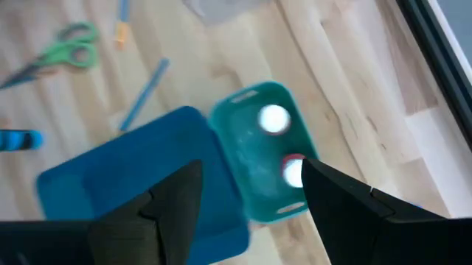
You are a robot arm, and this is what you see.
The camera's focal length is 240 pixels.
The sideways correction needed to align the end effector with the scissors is 10.9 inches to the left.
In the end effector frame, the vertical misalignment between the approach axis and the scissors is 1.6 inches up.
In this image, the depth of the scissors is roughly 15.4 inches.
